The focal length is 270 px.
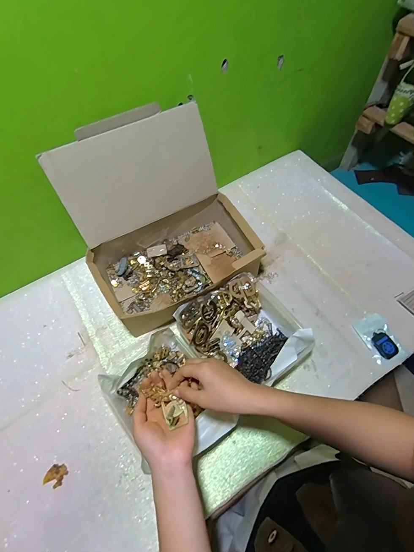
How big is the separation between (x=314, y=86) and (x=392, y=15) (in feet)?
0.67

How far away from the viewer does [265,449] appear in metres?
0.48

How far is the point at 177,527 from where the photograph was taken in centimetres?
30.3

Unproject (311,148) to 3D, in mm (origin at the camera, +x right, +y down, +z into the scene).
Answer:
(339, -413, 893)

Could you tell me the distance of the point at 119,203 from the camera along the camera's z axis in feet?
1.89

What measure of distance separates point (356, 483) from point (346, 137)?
3.184ft

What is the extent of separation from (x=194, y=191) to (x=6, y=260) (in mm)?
436

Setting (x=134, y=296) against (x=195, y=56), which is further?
(x=134, y=296)

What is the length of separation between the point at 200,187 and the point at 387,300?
1.581 feet

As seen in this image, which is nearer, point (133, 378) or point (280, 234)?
point (133, 378)

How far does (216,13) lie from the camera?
0.47m

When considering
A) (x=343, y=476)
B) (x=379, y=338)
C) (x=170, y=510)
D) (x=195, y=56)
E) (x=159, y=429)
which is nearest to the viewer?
(x=343, y=476)

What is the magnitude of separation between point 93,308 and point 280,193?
573mm

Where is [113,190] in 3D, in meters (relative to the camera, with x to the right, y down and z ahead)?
(-0.192, -0.174, 0.560)

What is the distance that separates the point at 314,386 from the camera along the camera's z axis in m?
0.53

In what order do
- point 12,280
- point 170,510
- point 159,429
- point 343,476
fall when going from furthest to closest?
point 12,280
point 159,429
point 170,510
point 343,476

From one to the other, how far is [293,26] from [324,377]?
2.317 ft

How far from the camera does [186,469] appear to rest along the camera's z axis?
0.34m

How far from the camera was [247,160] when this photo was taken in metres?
0.79

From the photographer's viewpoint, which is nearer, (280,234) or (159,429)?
(159,429)

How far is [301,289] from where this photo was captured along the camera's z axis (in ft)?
2.06

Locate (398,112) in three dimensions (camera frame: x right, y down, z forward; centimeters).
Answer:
(47.4, -40.5, 68.0)

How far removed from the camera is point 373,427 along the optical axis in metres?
0.32
